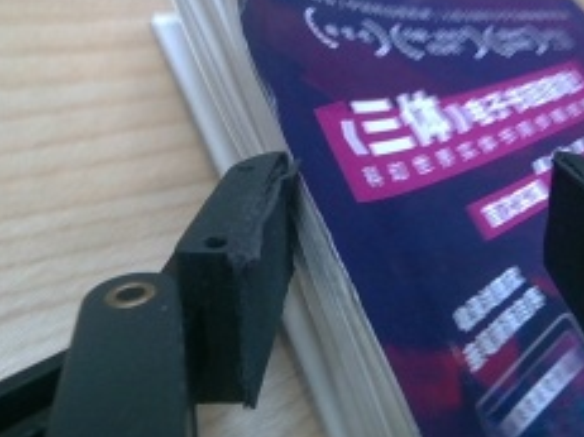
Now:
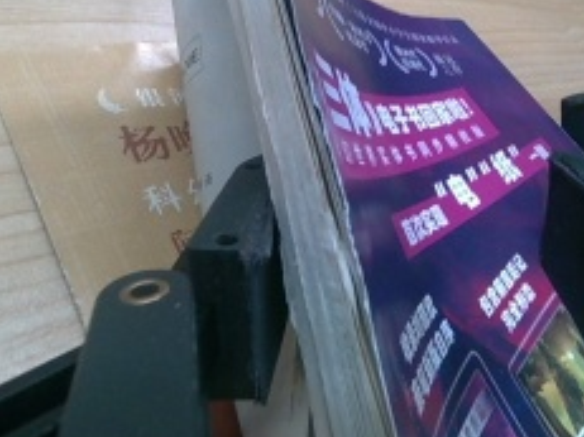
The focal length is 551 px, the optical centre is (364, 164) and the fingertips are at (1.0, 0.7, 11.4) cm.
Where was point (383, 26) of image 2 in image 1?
[485, 14]
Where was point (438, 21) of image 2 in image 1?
out of view
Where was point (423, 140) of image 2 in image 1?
[525, 120]
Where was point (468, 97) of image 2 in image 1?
[580, 68]
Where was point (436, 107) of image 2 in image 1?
[542, 84]
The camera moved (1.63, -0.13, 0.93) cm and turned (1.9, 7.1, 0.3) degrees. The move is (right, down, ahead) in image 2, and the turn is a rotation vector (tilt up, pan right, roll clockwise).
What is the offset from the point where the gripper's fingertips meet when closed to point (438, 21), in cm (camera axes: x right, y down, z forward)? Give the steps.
In image 1: out of view, so can't triangulate
Depth by eye ~ 23.4 cm
Right of the camera = (x - centre x) * depth / focal length = (438 - 364) * 23.4 / 551 = 3.1 cm
Down from the camera = (y - centre y) * depth / focal length = (21 - 164) * 23.4 / 551 = -6.1 cm
From the fingertips = (right, down, depth) - fingertips = (3.1, -6.1, 23.4) - (1.0, 0.7, 11.4) = (2.1, -6.8, 12.0) cm
Is that point where the fingertips would close? no
